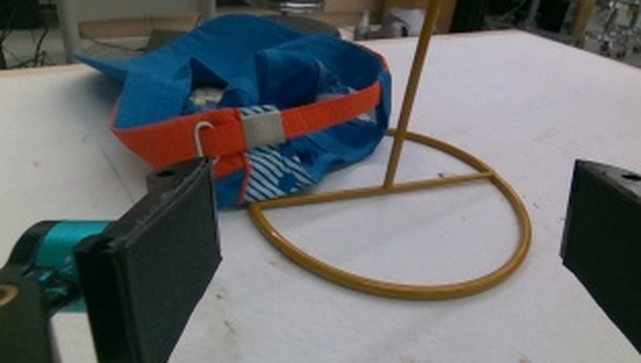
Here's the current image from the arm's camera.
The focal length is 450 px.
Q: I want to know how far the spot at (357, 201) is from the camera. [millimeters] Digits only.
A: 248
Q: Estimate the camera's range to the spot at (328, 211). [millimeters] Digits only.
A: 237
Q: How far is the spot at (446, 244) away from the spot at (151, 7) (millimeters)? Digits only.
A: 1834
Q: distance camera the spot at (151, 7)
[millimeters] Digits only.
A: 1752
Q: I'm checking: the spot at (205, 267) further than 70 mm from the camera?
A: yes
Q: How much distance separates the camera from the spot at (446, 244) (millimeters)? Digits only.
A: 224
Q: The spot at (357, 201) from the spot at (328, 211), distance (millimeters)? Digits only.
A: 20
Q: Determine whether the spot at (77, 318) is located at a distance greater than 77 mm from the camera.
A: yes
